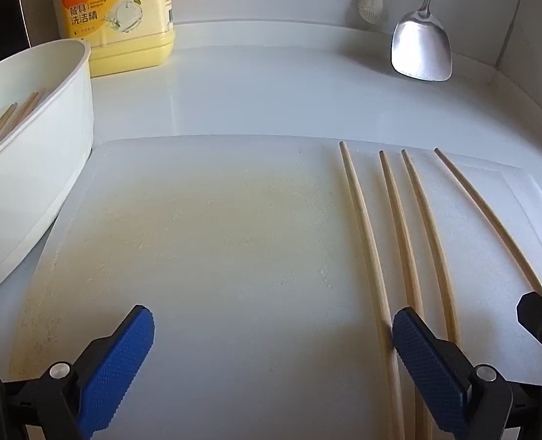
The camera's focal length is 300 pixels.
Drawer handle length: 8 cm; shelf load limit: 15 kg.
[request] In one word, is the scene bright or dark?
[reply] Bright
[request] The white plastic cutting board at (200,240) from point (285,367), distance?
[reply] Point (285,367) lies at a distance from the white plastic cutting board at (200,240) of about 2.9 in.
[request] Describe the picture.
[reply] A gripper with blue-padded fingers reaches over a pale surface where several thin wooden sticks lie, with a white container at the left and a metal utensil at the back.
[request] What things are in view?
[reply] In view are thin wooden sticks, a white board, a white container, a yellow bottle or jug, a metal utensil and blue-padded gripper fingers.
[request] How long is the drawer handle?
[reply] The drawer handle is 8 cm long.
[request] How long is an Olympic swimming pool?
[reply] 50 metres
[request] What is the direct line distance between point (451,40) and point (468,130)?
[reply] The Euclidean distance from point (451,40) to point (468,130) measures 9.2 in.
